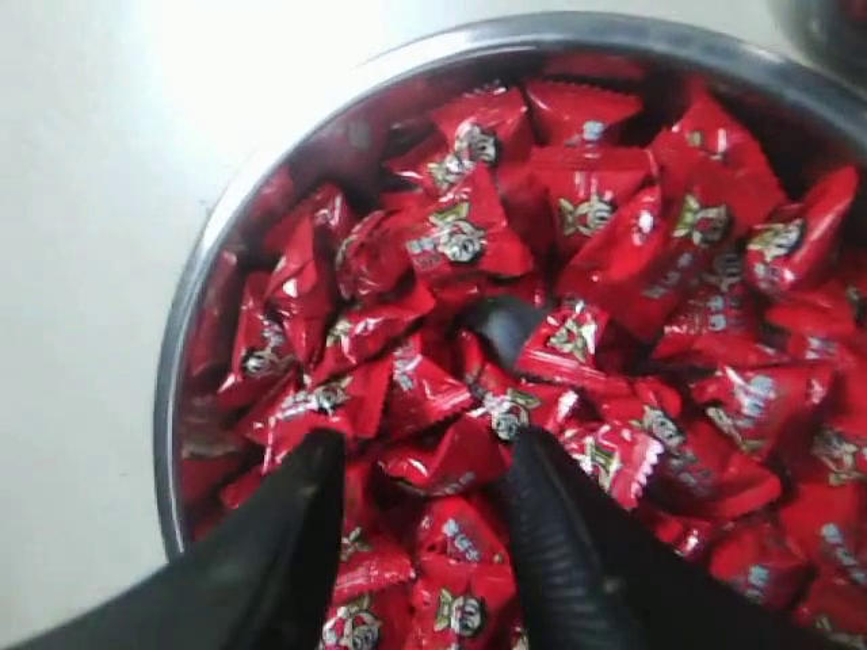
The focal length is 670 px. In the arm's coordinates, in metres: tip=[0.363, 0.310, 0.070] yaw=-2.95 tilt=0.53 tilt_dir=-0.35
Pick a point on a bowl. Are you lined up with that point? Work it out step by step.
Bowl: at (808, 121)
Going straight down, the gripper lands at: (538, 395)
Gap right in the image ≈ 0.059 m
Gap up in the image ≈ 0.067 m
Image right, in the arm's axes = (cos(yaw), sin(yaw)) = (cos(-2.95), sin(-2.95)) = (-0.982, -0.190)
Image up, in the arm's axes = (-sin(yaw), cos(yaw)) = (0.190, -0.982)
Move = gap right * image right + gap up * image up = 0.059 * (-0.982, -0.190) + 0.067 * (0.190, -0.982) = (-0.045, -0.077) m
New position = tip + move = (0.363, 0.310) + (-0.045, -0.077) = (0.318, 0.233) m
Length of the move = sqrt((-0.045)^2 + (-0.077)^2) = 0.089 m
Lined up (within 0.02 m)? 0.089 >= 0.02, so no
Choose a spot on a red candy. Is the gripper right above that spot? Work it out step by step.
Red candy: at (573, 114)
Going straight down, the gripper lands at: (538, 395)
Gap right in the image ≈ 0.006 m
Gap up in the image ≈ 0.074 m
Image right, in the arm's axes = (cos(yaw), sin(yaw)) = (cos(-2.95), sin(-2.95)) = (-0.982, -0.190)
Image up, in the arm's axes = (-sin(yaw), cos(yaw)) = (0.190, -0.982)
Move = gap right * image right + gap up * image up = 0.006 * (-0.982, -0.190) + 0.074 * (0.190, -0.982) = (0.008, -0.074) m
New position = tip + move = (0.363, 0.310) + (0.008, -0.074) = (0.371, 0.236) m
Length of the move = sqrt(0.008^2 + (-0.074)^2) = 0.074 m
Lined up (within 0.02 m)? 0.074 >= 0.02, so no
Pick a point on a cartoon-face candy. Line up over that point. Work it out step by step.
Cartoon-face candy: at (462, 615)
Going straight down, the gripper lands at: (538, 395)
Gap right in the image ≈ -0.016 m
Gap up in the image ≈ -0.061 m
Image right, in the arm's axes = (cos(yaw), sin(yaw)) = (cos(-2.95), sin(-2.95)) = (-0.982, -0.190)
Image up, in the arm's axes = (-sin(yaw), cos(yaw)) = (0.190, -0.982)
Move = gap right * image right + gap up * image up = -0.016 * (-0.982, -0.190) + (-0.061) * (0.190, -0.982) = (0.004, 0.063) m
New position = tip + move = (0.363, 0.310) + (0.004, 0.063) = (0.367, 0.373) m
Length of the move = sqrt(0.004^2 + 0.063^2) = 0.063 m
Lined up to begin with (within 0.02 m)? 0.063 >= 0.02, so no
